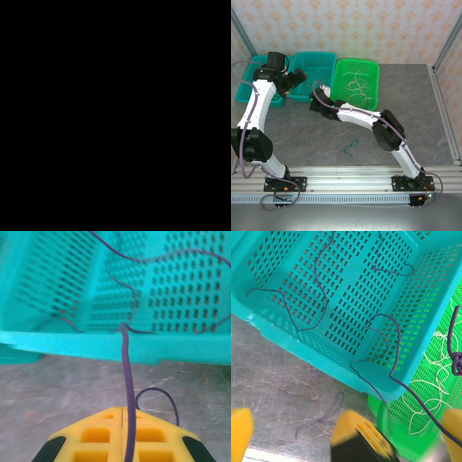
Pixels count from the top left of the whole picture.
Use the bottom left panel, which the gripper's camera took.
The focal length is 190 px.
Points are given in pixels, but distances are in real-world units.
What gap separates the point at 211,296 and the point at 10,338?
20.0 centimetres

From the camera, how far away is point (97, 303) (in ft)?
0.893

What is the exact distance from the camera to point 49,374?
291 mm

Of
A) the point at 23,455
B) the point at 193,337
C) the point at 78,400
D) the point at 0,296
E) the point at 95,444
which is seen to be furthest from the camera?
the point at 23,455

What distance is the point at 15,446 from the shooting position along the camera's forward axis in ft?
0.947

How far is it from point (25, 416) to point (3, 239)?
0.398 metres

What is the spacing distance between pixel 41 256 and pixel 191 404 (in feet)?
0.803

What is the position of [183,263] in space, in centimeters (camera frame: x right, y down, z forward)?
(8.0, -9.7, 21.6)

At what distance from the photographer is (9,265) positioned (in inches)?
8.64

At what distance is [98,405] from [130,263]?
0.195 meters

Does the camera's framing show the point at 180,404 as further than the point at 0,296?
No

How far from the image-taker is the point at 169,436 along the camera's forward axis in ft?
0.211

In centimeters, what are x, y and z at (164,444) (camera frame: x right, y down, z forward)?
(1.6, 3.1, 6.0)

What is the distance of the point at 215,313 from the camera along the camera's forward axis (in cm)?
18.4

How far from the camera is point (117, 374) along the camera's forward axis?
229 millimetres

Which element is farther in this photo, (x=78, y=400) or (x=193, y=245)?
(x=78, y=400)

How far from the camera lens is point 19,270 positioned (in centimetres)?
22.2
